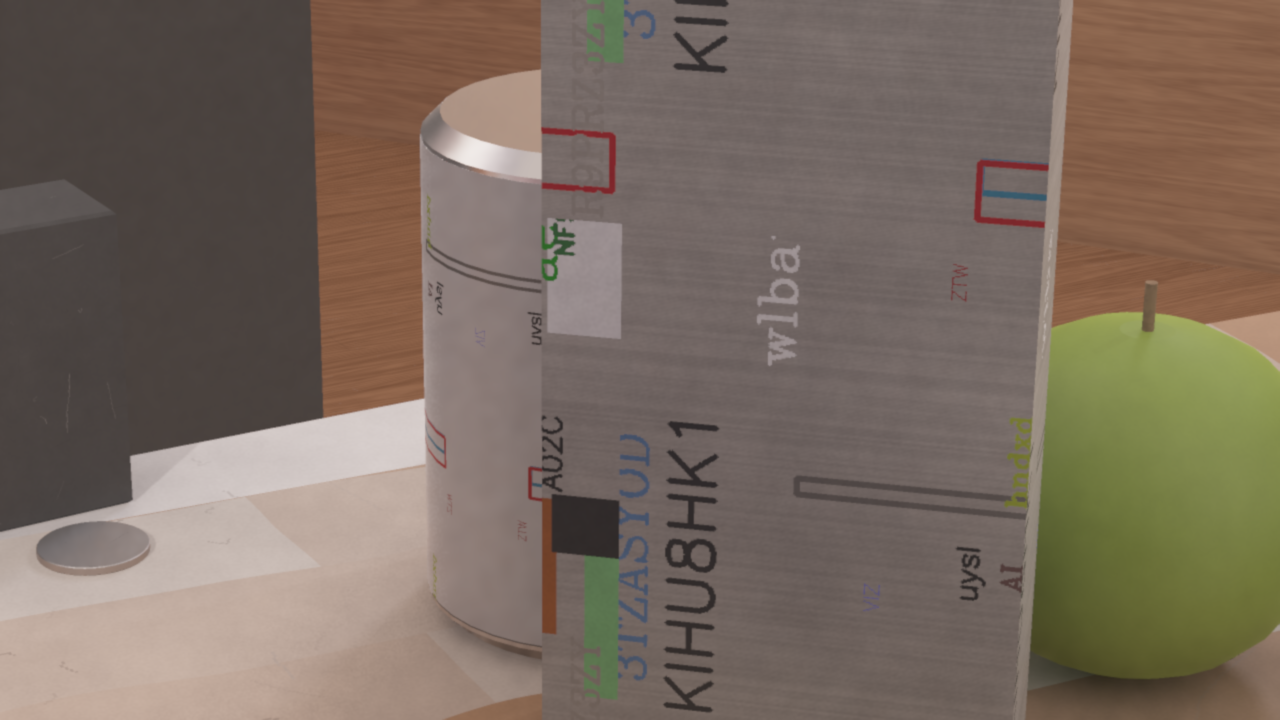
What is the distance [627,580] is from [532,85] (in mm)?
124

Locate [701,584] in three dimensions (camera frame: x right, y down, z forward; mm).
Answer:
(11, 41, 527)

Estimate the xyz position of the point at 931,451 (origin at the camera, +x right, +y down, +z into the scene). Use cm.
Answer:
(5.2, 1.6, 50.7)

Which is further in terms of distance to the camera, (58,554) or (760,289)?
(58,554)

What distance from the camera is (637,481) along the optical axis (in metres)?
0.522

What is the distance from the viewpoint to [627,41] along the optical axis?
493mm

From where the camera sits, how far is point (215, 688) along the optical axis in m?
0.583

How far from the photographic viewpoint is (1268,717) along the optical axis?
57.6 cm

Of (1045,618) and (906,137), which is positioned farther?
(1045,618)

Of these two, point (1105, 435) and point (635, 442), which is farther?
point (1105, 435)

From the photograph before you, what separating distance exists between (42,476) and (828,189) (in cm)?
23.9

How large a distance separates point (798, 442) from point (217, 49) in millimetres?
559

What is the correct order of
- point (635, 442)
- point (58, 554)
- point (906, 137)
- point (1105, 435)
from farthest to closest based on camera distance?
point (58, 554), point (1105, 435), point (635, 442), point (906, 137)

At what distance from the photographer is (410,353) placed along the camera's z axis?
296.2 cm

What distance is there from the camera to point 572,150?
0.502 metres

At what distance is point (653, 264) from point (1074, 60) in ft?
9.183

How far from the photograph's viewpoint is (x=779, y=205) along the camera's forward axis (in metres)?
0.497

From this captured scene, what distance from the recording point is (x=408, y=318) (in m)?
3.059

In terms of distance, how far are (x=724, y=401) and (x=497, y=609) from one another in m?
0.101

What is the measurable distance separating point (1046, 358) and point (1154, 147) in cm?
276.8

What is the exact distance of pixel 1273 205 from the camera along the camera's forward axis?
10.497 ft

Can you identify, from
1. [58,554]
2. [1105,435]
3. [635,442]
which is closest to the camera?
[635,442]

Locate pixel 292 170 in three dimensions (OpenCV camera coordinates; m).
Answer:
(-0.128, -0.070, 1.057)
